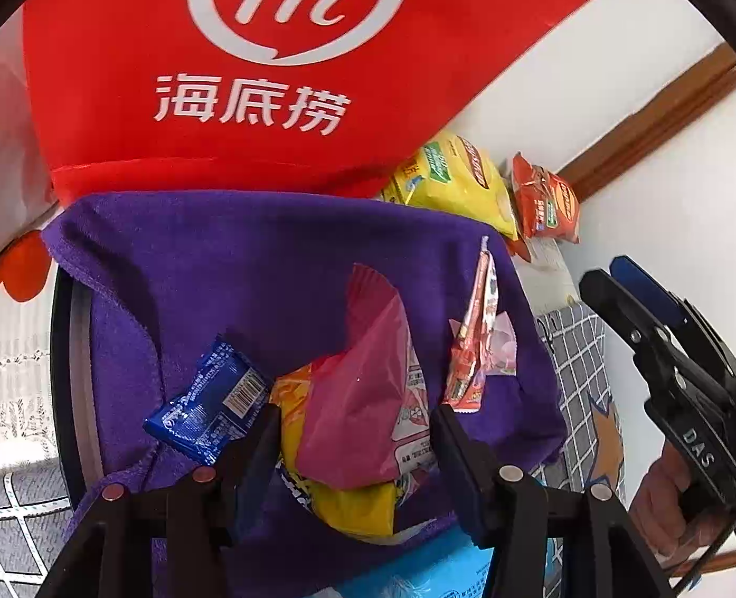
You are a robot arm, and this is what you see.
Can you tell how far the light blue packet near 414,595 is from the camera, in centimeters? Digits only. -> 10.0
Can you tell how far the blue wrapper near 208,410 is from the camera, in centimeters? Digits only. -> 12.9
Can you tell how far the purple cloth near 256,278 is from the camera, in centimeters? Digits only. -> 18.5
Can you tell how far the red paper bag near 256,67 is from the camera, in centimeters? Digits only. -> 11.1
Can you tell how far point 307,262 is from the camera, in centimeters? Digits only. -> 20.6
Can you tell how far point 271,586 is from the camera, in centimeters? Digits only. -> 9.9
